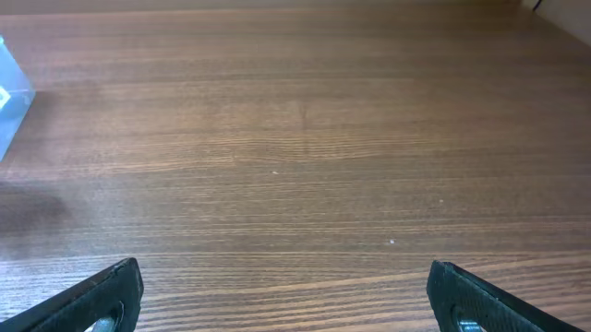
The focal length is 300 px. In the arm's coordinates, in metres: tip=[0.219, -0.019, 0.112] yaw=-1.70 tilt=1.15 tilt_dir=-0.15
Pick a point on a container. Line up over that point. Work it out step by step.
Container: pixel (17, 92)
Where the gripper would land: below the picture
Offset right in the picture ≈ -0.310 m
Offset up in the picture ≈ 0.246 m
Picture right, in the arm's axes = (cos(yaw), sin(yaw)) = (cos(-1.70), sin(-1.70)) = (-0.129, -0.992)
Picture up, in the arm's axes = (-sin(yaw), cos(yaw)) = (0.992, -0.129)
Move = offset right × picture right + offset up × picture up = -0.310 × (-0.129, -0.992) + 0.246 × (0.992, -0.129) = (0.284, 0.276) m
Target = tip + move = (0.219, -0.019) + (0.284, 0.276) = (0.503, 0.257) m
Distance to move = √(0.284² + 0.276²) = 0.396 m
Lined up before the move (within 0.02 m)? 0.396 ≥ 0.02, so no
